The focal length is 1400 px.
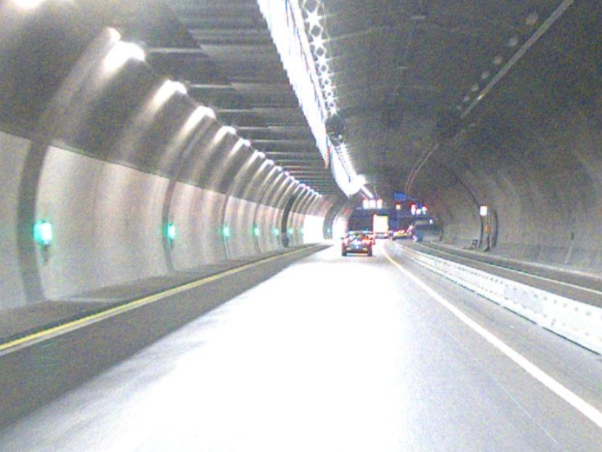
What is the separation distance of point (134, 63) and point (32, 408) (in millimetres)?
19061

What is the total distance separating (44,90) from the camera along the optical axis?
25.6m

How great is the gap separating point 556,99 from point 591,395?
134ft

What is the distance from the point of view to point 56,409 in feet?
41.1

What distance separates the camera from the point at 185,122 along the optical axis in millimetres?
42462

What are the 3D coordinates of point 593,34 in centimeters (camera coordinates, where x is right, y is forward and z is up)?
(829, 3932, 517)

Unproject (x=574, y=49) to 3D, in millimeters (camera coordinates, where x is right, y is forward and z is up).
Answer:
(8437, 42873, 5164)

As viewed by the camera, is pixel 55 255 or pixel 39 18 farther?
pixel 55 255

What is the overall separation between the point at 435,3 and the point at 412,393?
99.8 feet

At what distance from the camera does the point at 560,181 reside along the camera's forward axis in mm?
67893

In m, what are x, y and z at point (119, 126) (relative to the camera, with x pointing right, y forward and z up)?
(-4.33, 33.81, 2.27)

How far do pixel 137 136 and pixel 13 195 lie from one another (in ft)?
35.7

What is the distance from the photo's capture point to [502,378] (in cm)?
1502

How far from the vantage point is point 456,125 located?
250ft

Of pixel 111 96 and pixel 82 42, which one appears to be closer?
pixel 82 42

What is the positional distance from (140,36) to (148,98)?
5.56m

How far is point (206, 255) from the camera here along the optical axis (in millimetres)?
58899

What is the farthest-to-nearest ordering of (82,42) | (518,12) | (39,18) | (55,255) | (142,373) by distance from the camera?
(518,12), (55,255), (82,42), (39,18), (142,373)

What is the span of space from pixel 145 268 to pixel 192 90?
5.54 meters

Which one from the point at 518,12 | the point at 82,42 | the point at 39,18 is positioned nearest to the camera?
the point at 39,18

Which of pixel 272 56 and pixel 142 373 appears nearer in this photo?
pixel 142 373

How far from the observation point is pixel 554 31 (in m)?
42.0

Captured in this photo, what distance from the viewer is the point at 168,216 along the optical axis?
4793 cm
